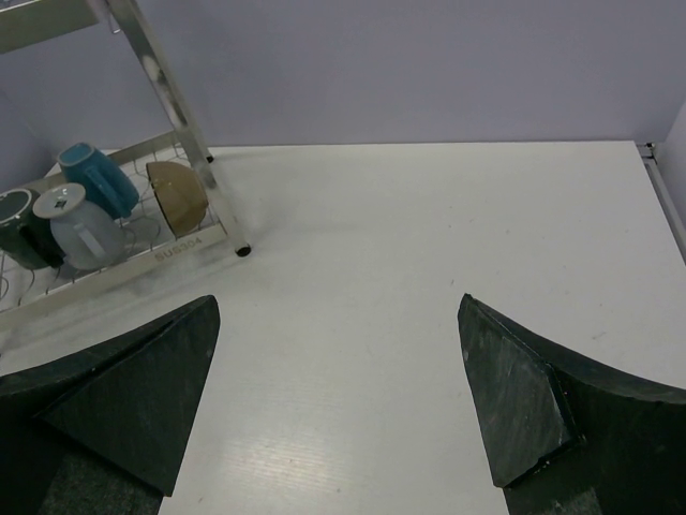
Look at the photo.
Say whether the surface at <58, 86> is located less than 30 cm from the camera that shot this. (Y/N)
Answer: N
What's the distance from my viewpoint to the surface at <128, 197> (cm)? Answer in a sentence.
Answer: It's about 63.4 cm away.
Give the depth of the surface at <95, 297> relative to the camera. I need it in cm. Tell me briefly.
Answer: About 63.0 cm.
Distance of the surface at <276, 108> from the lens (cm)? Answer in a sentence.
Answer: I'd say 74.8 cm.
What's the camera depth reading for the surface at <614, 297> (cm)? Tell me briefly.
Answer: About 51.4 cm.
